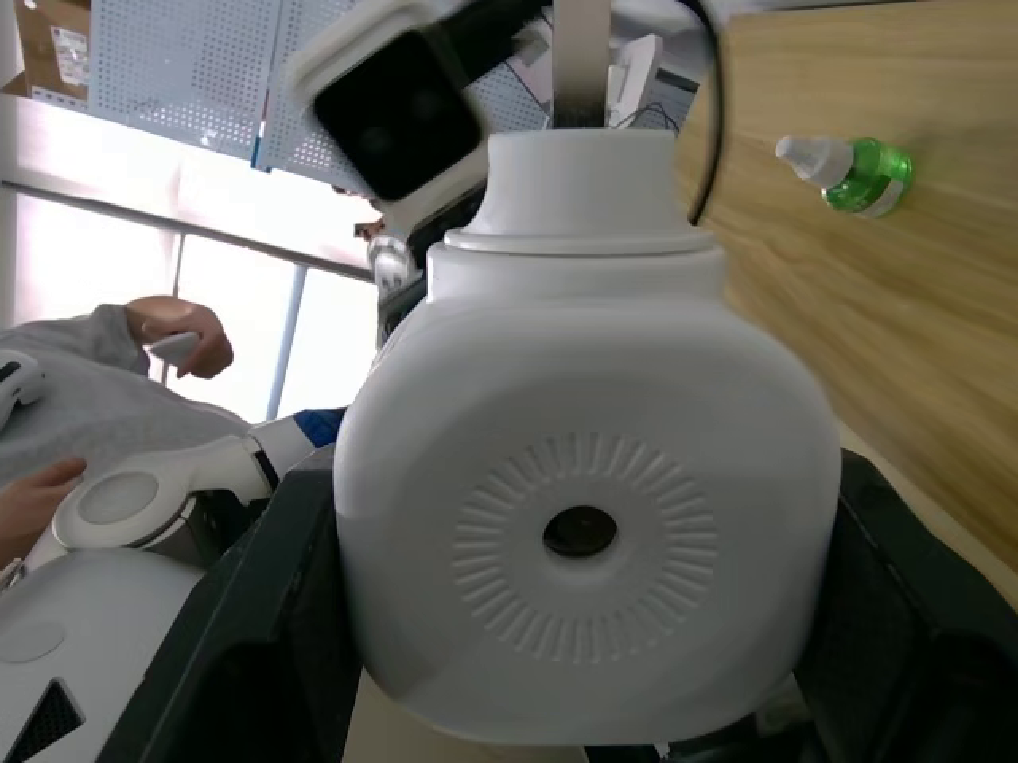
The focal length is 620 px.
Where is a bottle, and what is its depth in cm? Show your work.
Pixel: (864, 175)
Opposite edges: (800, 177), (912, 177)
Apparent size = 912 - 800 = 112 px
Physical size ≈ 7.2 cm
Depth = focal length * physical size / apparent size = 620 * 7.2 / 112 = 39.9 cm
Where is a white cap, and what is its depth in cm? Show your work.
Pixel: (821, 159)
Opposite edges: (788, 162), (851, 162)
Apparent size = 851 - 788 = 63 px
Physical size ≈ 3.8 cm
Depth = focal length * physical size / apparent size = 620 * 3.8 / 63 = 37.4 cm
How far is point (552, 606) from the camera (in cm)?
7.4
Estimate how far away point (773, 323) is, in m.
0.49
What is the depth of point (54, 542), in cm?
27.2
